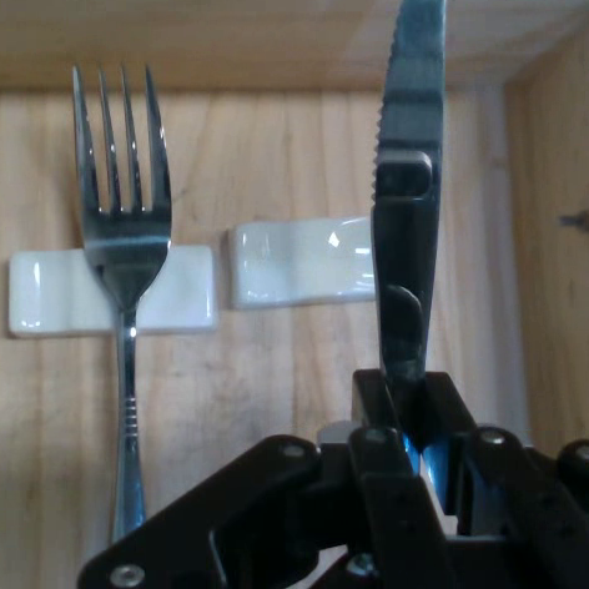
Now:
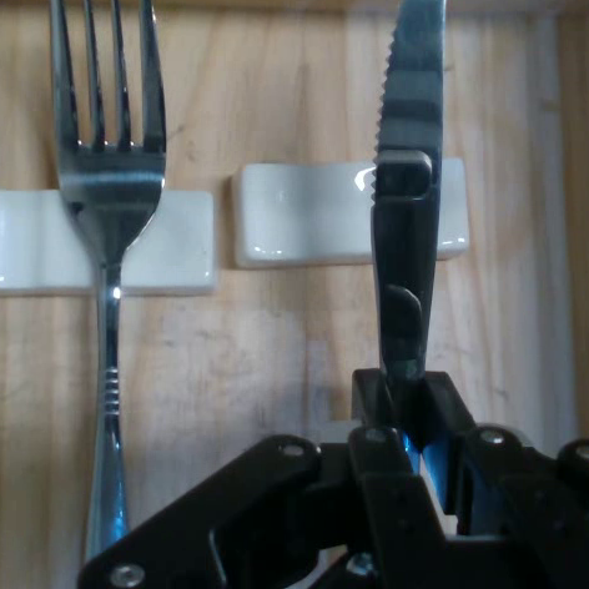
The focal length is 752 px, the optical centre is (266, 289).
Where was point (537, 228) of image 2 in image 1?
[491, 268]
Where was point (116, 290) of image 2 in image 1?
[132, 330]
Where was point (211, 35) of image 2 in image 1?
[208, 113]
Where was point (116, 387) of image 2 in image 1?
[134, 413]
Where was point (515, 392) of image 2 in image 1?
[476, 409]
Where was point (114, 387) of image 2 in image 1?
[132, 413]
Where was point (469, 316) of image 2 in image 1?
[435, 345]
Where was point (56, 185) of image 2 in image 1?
[81, 245]
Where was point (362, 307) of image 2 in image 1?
[342, 340]
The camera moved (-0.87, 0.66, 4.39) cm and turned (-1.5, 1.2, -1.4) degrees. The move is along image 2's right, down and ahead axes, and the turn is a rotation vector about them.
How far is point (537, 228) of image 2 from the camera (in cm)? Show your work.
Same point in image 1: (491, 268)
Lens distortion: small
With the camera's turn undone = (491, 268) rotated by (1.5, -1.2, 1.4) degrees = (475, 254)
Parallax in x = 475 - 537 = -62 px
Pixels from centre = 475 - 266 = 209 px
Depth = (focal length × move right - pixels from centre × move ahead) / parallax = (752 × (-0.87) - 209 × 4.39) / (-62) = (-654.24 - 917.51) / (-62) = -1571.75 / (-62) = 25.4 cm
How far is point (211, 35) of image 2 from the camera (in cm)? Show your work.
Same point in image 1: (208, 113)
Lens distortion: small
With the camera's turn undone = (208, 113) rotated by (1.5, -1.2, 1.4) degrees = (196, 90)
Parallax in y = 90 - 35 = 55 px
Pixels from centre = 90 - 289 = -199 px
Depth = (focal length × move down - pixels from centre × move ahead) / parallax = (752 × 0.66 - (-199) × 4.39) / 55 = (496.32 - (-873.61)) / 55 = 1369.93 / 55 = 24.9 cm
